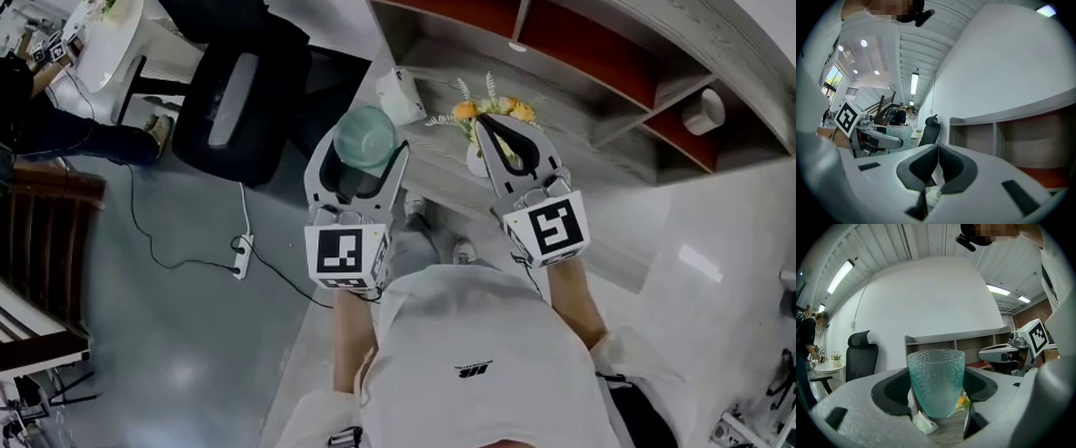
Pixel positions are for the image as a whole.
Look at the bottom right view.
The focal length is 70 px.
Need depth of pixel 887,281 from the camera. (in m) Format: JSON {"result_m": 0.661}
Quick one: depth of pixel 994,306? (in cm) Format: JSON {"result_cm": 57.9}
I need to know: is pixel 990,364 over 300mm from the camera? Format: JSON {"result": false}
